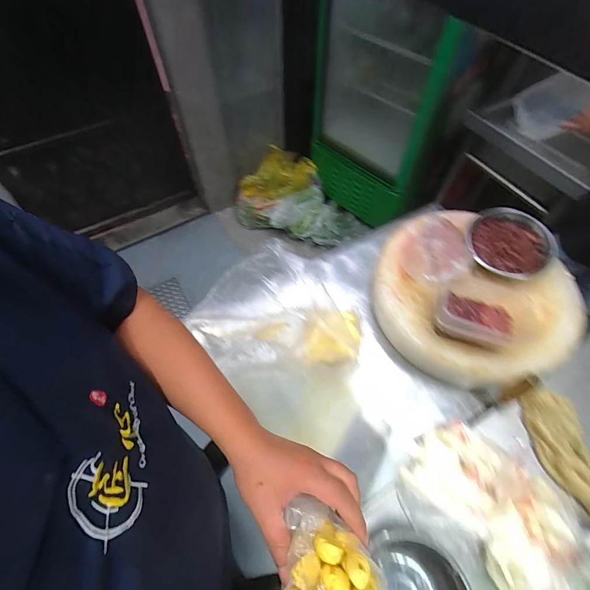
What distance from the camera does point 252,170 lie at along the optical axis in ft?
5.557

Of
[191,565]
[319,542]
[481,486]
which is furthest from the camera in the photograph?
[481,486]

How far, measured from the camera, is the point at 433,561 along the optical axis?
496 mm

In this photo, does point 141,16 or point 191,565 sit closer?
point 191,565

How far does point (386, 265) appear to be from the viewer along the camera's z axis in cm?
72.4

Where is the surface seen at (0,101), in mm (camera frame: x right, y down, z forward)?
(-1059, -694, 1174)

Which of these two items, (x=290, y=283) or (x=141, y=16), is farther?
(x=141, y=16)

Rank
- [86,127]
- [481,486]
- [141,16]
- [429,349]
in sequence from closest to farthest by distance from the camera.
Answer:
[481,486], [429,349], [141,16], [86,127]

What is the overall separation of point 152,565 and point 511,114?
4.868ft

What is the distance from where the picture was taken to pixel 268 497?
12.66 inches

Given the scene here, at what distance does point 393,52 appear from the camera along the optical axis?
42.62 inches

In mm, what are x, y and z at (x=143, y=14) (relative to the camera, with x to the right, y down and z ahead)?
(-516, -955, 1111)

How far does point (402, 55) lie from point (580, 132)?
0.590m

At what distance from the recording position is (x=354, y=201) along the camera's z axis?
176.7cm

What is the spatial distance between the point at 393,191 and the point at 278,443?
1.480 metres

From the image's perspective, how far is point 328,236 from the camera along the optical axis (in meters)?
1.733

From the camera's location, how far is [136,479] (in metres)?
0.266

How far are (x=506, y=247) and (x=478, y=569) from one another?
59.1 cm

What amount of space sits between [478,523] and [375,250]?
0.586 metres

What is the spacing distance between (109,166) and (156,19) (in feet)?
2.134

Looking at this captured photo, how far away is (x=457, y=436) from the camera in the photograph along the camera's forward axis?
569 millimetres

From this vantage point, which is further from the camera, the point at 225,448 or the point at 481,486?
the point at 481,486

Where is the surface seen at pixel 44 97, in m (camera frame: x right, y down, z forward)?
(-0.925, -0.731, 1.208)
